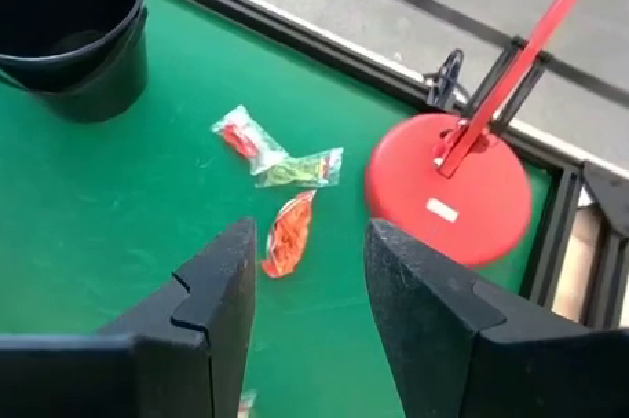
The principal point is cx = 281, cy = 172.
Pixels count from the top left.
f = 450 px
Question: What is the position of the red-orange packet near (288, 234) in inches, measured from the camera along the axes x right, y down, z forward?
Answer: [0.3, 2.1, 14.6]

